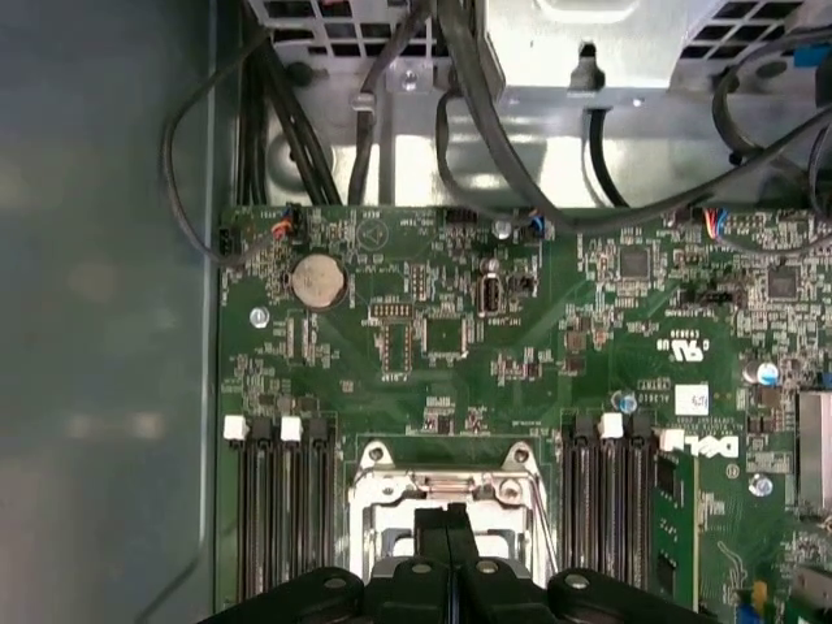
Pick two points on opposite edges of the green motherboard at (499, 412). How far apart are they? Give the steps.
True size ≈ 22.7 cm
Endpoints: (218, 408), (821, 418)
Size in pixels = √((821 − 218)² + (418 − 408)²) = 603 px
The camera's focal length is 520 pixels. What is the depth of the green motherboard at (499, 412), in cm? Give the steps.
Distance from the camera = focal length × true size ÷ size in pixels = 520 × 22.7 ÷ 603 = 19.6 cm
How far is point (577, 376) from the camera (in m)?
0.20
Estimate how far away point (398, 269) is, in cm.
20.2
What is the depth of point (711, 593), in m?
0.20
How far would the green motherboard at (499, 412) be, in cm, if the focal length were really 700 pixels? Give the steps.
Distance from the camera = focal length × true size ÷ size in pixels = 700 × 22.7 ÷ 603 = 26.4 cm
